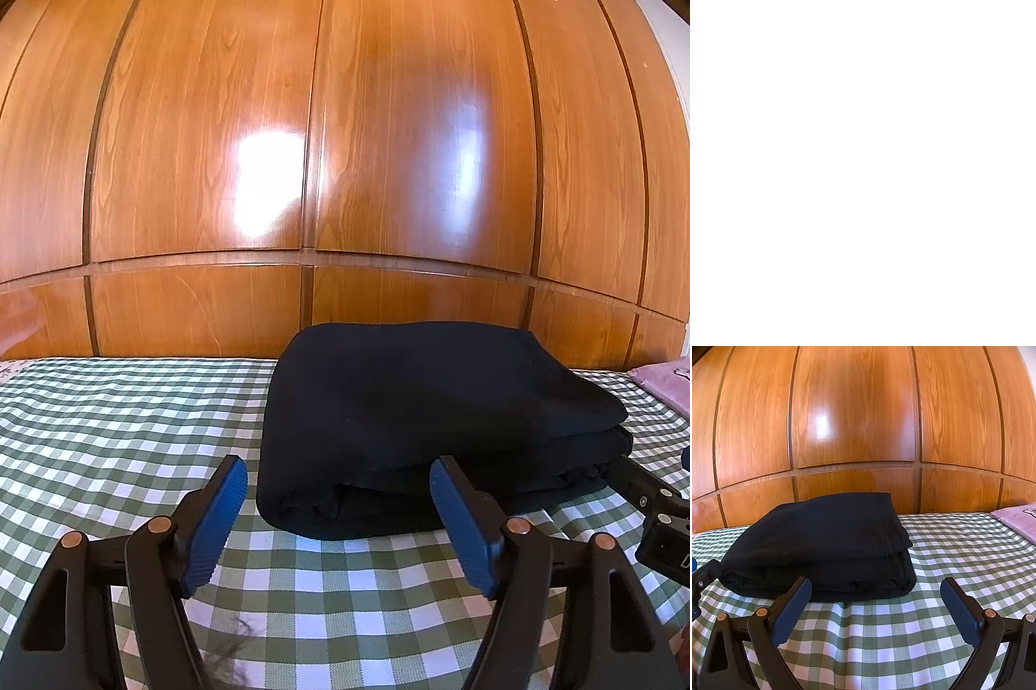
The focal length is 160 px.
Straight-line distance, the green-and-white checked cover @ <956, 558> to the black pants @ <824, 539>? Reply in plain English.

The straight-line distance between the green-and-white checked cover @ <956, 558> and the black pants @ <824, 539> is 230 millimeters.

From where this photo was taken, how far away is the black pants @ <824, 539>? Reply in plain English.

The black pants @ <824, 539> have a depth from the camera of 201 millimeters.

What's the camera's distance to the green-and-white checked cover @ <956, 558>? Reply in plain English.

Judging by eye, the green-and-white checked cover @ <956, 558> is 255 millimeters from the camera.

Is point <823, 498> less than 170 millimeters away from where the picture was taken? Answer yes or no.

No

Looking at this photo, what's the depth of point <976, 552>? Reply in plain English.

The distance between the lens and point <976, 552> is 266 millimeters.

